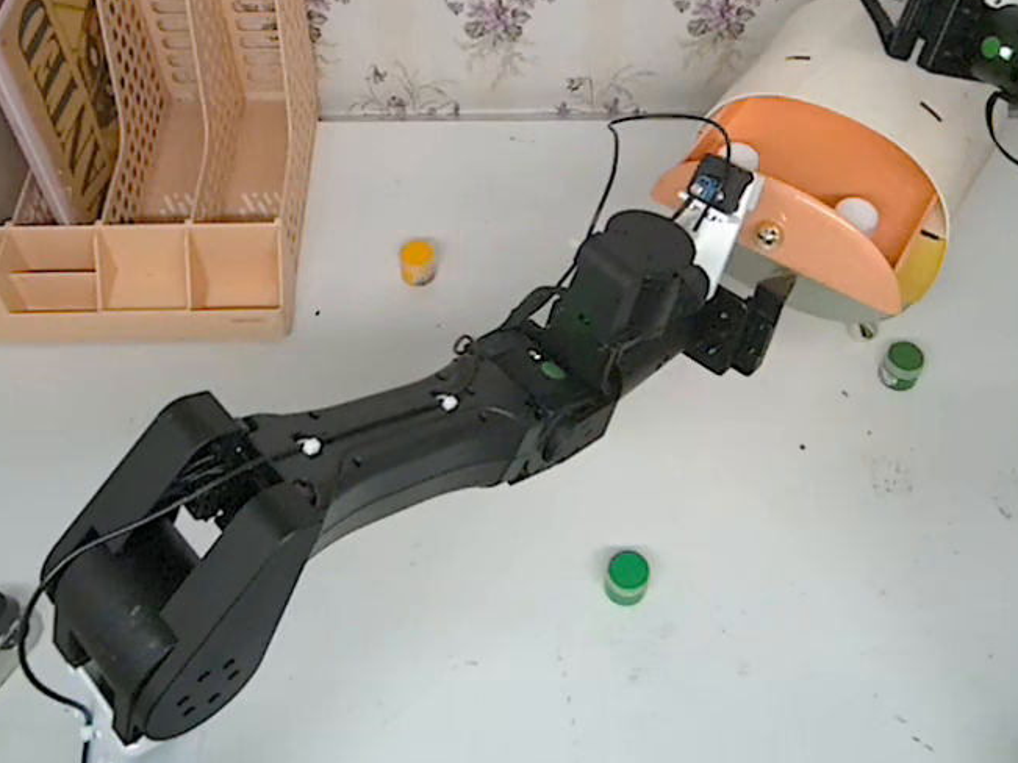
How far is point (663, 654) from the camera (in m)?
0.869
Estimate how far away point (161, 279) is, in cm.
104.9
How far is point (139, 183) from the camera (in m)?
1.128
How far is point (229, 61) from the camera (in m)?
1.177
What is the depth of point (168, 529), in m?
0.539
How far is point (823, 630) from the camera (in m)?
0.883
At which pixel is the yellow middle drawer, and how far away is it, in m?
(926, 258), 0.913 m
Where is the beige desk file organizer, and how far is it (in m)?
(194, 236), 1.018 m
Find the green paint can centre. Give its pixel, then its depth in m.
(629, 569), 0.880 m
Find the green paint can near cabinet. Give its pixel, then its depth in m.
(898, 371), 1.002 m
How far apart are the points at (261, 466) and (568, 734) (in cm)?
44.7
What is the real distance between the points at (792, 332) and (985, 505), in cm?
21.6
